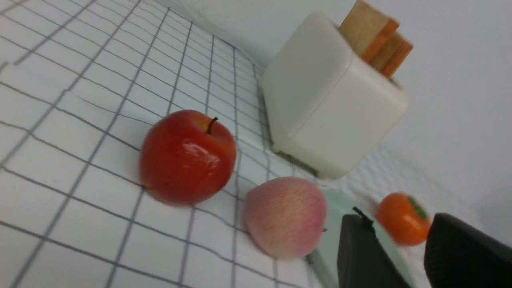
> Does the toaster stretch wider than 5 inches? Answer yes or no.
yes
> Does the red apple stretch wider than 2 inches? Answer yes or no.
yes
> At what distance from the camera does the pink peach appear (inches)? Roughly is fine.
Approximately 12 inches.
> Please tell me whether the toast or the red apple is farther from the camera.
The toast sits farther back.
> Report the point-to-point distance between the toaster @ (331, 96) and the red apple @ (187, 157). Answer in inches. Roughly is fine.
9 inches or so.
